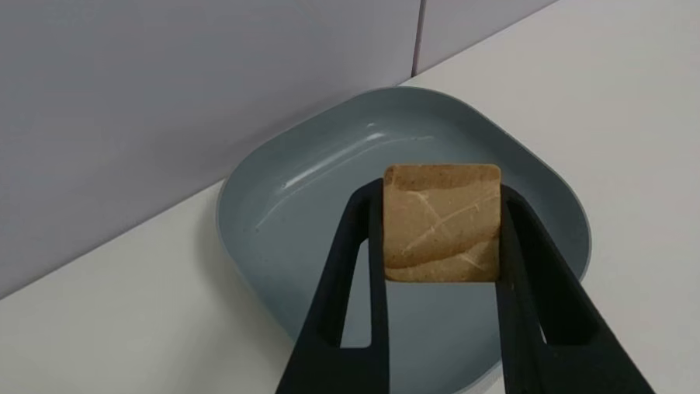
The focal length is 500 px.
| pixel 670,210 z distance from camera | 9.2 in. |
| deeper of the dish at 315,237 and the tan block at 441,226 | The dish. |
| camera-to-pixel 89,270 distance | 8.7 in. |
